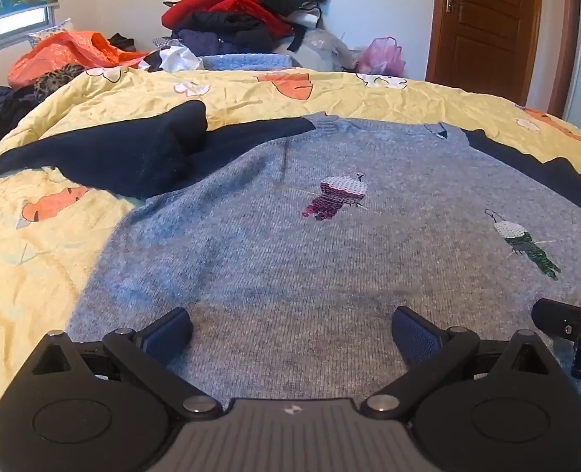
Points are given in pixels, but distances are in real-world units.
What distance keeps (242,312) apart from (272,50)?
165.8cm

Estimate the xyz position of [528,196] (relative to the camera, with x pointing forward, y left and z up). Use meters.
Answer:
(0.236, -0.231, 0.038)

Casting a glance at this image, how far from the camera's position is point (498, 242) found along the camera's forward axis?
0.601ft

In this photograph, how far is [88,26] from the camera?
170.4cm

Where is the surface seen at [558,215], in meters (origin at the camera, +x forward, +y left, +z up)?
(0.212, -0.250, 0.020)

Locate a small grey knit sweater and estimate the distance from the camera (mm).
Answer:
(297, 251), 177 mm

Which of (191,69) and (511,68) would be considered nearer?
(191,69)

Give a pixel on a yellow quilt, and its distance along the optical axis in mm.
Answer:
(25,260), 166 mm

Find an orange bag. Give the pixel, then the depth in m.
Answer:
(71,55), 0.587 m

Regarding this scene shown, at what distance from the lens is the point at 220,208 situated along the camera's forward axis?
0.669 ft

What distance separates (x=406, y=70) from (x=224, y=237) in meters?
2.27

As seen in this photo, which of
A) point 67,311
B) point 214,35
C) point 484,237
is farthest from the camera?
point 214,35

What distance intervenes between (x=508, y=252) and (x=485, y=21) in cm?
237.6

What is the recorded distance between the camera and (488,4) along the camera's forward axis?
1.40 m

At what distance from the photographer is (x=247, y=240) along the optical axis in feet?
0.60

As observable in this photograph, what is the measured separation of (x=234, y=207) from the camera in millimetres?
205

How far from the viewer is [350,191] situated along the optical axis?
232 millimetres

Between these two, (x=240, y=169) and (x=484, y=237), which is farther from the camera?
(x=240, y=169)

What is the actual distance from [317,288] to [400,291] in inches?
1.73

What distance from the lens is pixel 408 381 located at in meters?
0.06
